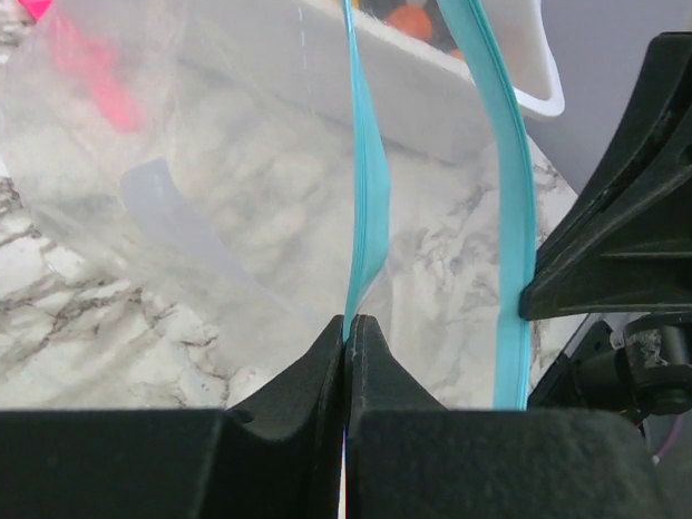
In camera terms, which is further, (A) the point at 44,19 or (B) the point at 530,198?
(A) the point at 44,19

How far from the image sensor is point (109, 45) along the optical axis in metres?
0.465

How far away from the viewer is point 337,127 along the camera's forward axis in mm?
543

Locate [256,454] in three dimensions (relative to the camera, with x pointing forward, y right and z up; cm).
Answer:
(4.2, -0.8, -1.7)

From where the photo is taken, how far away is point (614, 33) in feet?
2.002

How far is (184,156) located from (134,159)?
4.3 centimetres

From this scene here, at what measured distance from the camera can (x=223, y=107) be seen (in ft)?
1.610

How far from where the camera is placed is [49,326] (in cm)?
34.4

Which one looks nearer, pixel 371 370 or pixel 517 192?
pixel 371 370

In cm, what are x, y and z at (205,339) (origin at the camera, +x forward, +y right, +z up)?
(38.5, -11.0, -6.3)

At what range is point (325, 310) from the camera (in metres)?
0.440

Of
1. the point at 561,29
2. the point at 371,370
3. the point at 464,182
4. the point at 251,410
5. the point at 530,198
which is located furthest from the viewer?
the point at 561,29

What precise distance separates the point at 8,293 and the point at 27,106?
163 mm

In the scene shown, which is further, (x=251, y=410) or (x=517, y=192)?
(x=517, y=192)

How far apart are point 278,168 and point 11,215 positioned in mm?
222

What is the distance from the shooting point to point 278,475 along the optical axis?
4.9cm

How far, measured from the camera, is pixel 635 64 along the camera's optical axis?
0.607 m

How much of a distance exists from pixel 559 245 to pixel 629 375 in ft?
1.193

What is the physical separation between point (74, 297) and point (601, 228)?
347 millimetres

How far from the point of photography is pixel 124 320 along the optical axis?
366mm

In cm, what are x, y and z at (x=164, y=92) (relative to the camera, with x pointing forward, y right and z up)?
(46.8, -17.1, 15.8)

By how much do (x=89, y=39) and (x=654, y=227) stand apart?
1.604 feet

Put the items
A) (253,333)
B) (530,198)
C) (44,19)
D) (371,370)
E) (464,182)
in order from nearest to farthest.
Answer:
(371,370) < (530,198) < (253,333) < (44,19) < (464,182)
